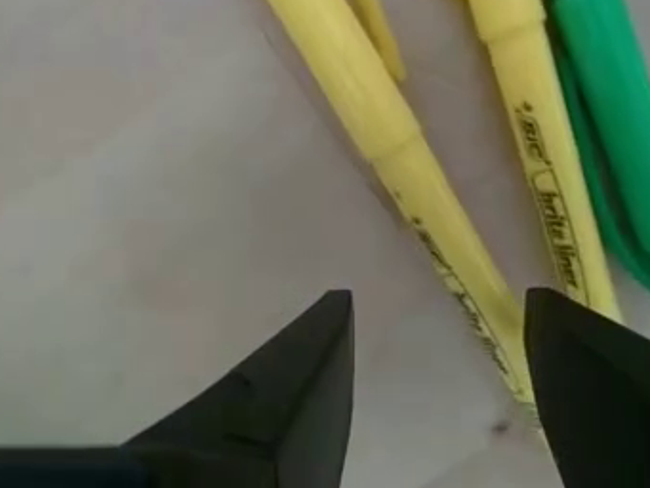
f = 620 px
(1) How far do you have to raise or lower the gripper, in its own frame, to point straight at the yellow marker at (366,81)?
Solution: up 1.5 in
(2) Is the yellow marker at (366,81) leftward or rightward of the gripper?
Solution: left
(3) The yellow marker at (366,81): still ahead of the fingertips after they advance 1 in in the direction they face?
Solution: no
